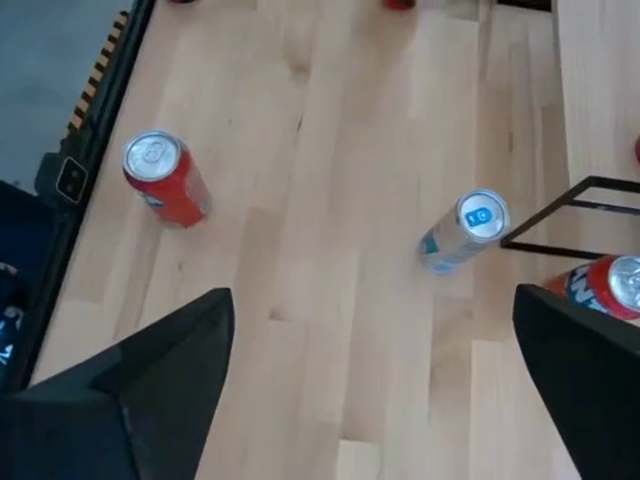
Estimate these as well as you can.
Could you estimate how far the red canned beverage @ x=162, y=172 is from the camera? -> 15.8in
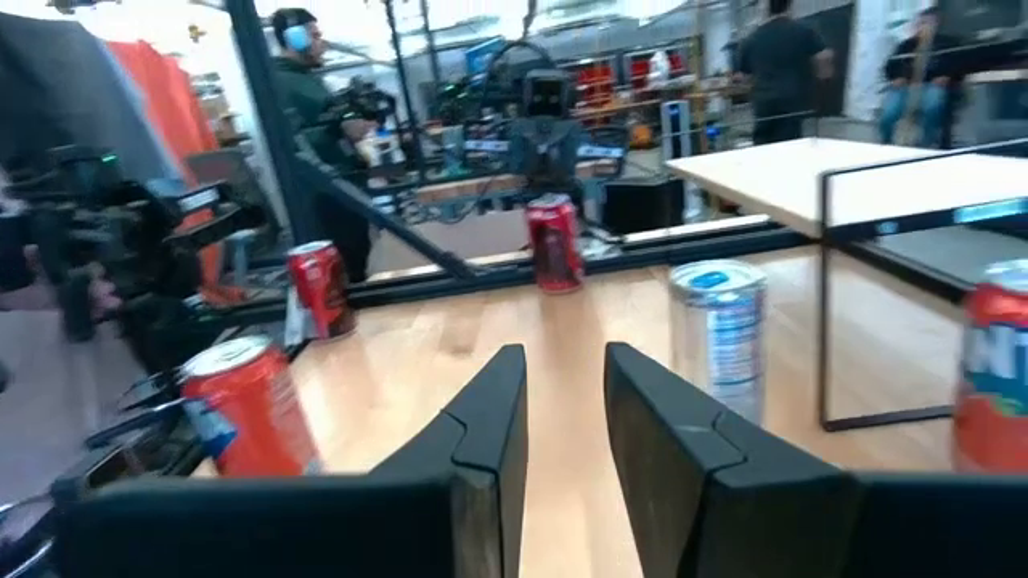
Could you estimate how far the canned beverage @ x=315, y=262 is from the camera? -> 25.9in
